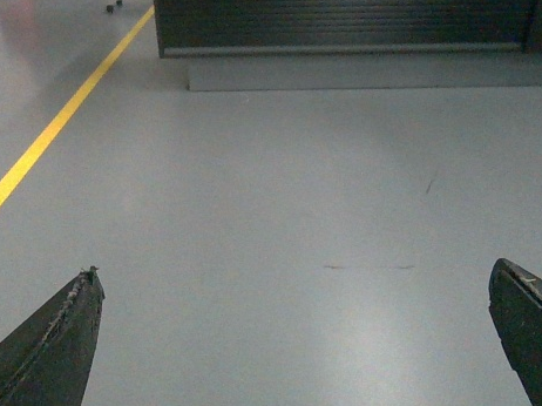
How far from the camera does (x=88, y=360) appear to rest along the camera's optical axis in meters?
0.094

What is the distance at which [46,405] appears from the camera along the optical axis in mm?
78

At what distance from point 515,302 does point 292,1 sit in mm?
1622

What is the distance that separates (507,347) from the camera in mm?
97

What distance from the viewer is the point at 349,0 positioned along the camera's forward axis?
5.135 feet

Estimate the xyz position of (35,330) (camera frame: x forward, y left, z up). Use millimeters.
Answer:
(79, 40, -22)

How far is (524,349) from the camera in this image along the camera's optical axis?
91 mm

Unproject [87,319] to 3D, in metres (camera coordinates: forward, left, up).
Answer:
(0.092, 0.036, -0.023)

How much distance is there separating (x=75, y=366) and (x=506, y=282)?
0.278ft

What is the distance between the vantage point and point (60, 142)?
1478 mm

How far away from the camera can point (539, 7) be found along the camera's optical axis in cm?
158.7

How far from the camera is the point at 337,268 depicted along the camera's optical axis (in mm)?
983

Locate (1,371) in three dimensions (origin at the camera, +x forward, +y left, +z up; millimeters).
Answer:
(71, 41, -26)

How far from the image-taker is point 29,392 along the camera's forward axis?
7.3 centimetres
